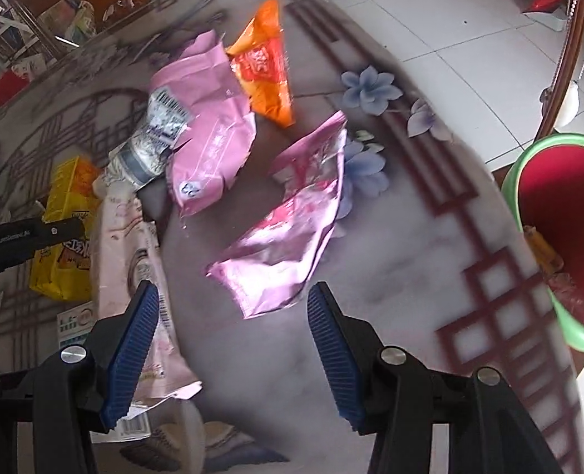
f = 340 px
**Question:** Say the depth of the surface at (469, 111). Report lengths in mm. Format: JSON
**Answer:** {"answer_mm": 1137}

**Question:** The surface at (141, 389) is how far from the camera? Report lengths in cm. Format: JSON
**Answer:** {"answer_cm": 18.4}

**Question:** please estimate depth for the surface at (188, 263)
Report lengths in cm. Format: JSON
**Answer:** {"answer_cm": 26.8}

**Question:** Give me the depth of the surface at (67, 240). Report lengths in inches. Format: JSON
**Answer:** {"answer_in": 9.0}

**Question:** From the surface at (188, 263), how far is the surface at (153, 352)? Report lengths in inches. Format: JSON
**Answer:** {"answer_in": 3.6}

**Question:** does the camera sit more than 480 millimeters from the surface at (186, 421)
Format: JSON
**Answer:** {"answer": false}

